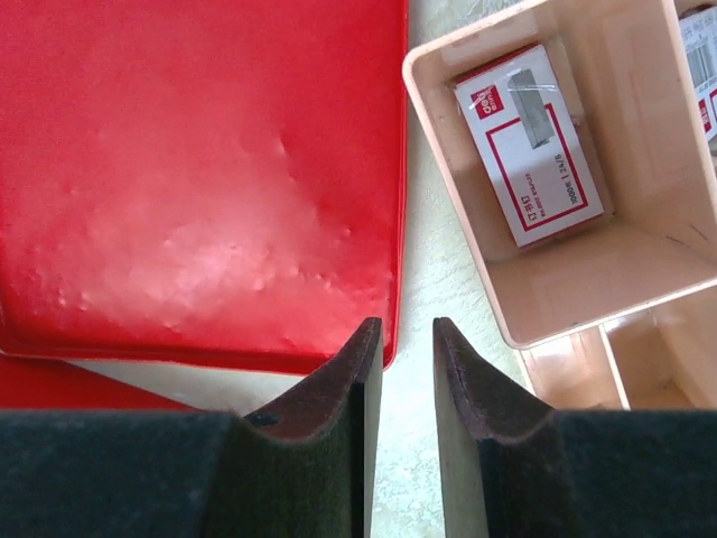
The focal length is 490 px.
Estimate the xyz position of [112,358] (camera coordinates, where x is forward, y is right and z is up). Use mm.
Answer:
(252, -120, -44)

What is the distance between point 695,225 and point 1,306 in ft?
0.993

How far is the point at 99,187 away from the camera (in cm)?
23.6

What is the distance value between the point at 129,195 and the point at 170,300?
5.2 cm

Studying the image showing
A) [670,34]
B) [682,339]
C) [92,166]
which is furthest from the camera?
[92,166]

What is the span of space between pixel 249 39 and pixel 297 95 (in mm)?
29

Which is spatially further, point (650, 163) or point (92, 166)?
point (92, 166)

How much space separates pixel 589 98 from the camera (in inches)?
7.07

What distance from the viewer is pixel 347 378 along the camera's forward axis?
0.096m

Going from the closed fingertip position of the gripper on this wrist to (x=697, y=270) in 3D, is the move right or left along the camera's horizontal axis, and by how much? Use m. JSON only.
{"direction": "right", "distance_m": 0.078}

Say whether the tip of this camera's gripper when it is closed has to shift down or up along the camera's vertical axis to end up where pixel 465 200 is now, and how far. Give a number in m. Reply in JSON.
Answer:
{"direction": "up", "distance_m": 0.047}

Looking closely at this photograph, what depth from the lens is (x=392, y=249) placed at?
0.221 meters

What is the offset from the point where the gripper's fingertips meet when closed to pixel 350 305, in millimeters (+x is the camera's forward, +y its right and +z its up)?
(83, -18, 0)

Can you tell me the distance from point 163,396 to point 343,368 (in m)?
0.191

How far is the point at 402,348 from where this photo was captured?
23.3 centimetres

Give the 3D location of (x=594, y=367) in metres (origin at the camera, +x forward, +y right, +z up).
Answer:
(0.203, 0.104, -0.043)

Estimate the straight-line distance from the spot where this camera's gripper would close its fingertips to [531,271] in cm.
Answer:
6.2

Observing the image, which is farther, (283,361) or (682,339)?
(283,361)

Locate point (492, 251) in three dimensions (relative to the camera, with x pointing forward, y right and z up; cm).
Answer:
(20.4, 5.8, 0.7)

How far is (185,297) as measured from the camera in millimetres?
243

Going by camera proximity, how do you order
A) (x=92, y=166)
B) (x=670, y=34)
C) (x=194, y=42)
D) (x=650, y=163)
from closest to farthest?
(x=670, y=34)
(x=650, y=163)
(x=194, y=42)
(x=92, y=166)

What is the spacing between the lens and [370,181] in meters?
0.214

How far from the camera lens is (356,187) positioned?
0.708ft

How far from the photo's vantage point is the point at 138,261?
9.55 inches

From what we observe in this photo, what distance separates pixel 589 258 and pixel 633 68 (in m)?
0.064

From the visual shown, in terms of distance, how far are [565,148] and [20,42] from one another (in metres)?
0.232

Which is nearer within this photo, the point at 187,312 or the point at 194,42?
the point at 194,42
